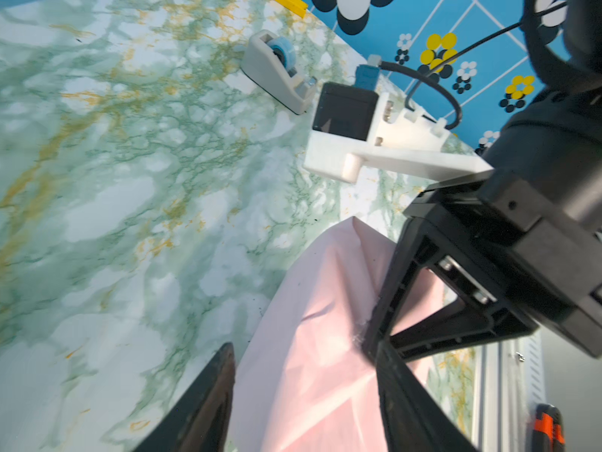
Work out how far the point at (102, 167) is from the camera's viewpoint. Report lengths in centimetres.
Answer:
25.8
The pink sheet at (318, 351) — depth? Report lengths in centimetres.
Answer:
13.7
Tell me the distance from the camera to the point at (212, 139). Report lengths in centimetres.
Answer:
32.2
Out of the point at (377, 326) and the point at (53, 392), which is closer in?
Answer:
point at (377, 326)
Estimate the real-world distance between the pink sheet at (318, 351) and the point at (442, 74). Report lengths in centimetres.
Answer:
65.5
The point at (33, 258) is how far from the camera? Report lengths in centimetres.
Answer:
21.2
What is the depth value of the point at (51, 190)? Report lengths in centimetres.
Answer:
23.3
